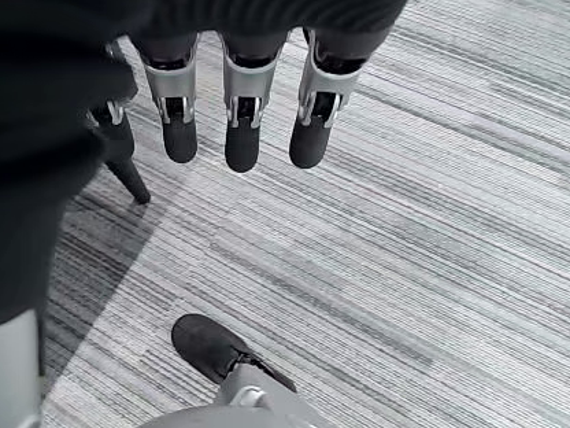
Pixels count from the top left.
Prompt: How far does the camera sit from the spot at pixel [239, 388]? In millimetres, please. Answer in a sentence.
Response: The spot at pixel [239, 388] is at a depth of 351 millimetres.

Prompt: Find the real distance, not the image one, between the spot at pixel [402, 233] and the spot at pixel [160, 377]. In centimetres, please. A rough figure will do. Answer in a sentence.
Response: The straight-line distance between the spot at pixel [402, 233] and the spot at pixel [160, 377] is 38 centimetres.

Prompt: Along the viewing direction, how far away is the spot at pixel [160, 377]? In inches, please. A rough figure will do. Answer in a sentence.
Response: The distance from the camera to the spot at pixel [160, 377] is 21 inches.

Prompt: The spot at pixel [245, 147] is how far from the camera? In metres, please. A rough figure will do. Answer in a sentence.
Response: In this image, the depth of the spot at pixel [245, 147] is roughly 0.18 metres.

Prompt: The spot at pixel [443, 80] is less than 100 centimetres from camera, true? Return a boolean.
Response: True

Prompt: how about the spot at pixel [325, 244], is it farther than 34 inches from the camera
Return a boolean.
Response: False

